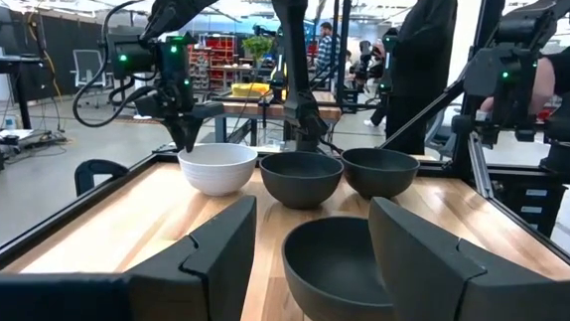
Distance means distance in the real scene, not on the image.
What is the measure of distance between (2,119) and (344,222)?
458.6 cm

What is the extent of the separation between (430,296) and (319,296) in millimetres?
210

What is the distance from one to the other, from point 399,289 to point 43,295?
0.076 metres

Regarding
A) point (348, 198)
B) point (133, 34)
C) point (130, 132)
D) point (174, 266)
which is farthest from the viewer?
point (130, 132)

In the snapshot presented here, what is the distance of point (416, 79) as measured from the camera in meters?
1.404

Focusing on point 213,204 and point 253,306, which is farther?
point 213,204

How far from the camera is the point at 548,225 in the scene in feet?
2.511

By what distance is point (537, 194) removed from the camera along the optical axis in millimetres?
745

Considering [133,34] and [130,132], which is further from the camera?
[130,132]

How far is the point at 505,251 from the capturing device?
0.460m

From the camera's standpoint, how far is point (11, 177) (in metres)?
2.891

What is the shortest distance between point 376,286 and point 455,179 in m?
0.489

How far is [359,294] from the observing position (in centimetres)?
36.0

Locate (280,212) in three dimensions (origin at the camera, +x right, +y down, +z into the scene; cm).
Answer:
(-0.8, 9.0, 56.5)

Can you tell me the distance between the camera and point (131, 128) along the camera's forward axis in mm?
4609

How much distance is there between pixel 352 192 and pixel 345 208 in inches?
3.12

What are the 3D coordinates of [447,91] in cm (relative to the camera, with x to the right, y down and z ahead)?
(36.1, -15.3, 70.6)

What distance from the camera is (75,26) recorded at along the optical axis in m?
4.457

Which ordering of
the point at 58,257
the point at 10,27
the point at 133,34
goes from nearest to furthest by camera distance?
the point at 58,257
the point at 133,34
the point at 10,27

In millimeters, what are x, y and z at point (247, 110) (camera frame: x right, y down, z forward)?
(-198, -266, 1721)

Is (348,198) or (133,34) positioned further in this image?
(348,198)

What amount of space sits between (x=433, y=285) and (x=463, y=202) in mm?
643

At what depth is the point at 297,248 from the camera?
35.7 cm
